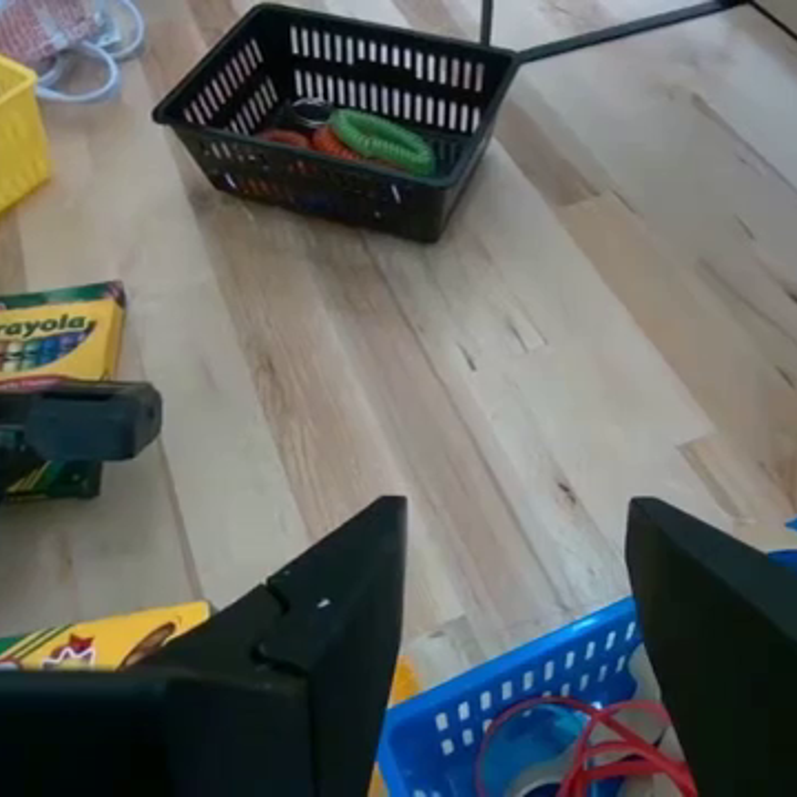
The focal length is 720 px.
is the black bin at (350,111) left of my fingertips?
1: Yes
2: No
1
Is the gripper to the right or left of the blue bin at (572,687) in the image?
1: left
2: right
1
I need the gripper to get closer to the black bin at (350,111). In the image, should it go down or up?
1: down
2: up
2
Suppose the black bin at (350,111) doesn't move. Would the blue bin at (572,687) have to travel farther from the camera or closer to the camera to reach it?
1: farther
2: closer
1
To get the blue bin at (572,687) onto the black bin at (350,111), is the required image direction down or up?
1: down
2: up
2
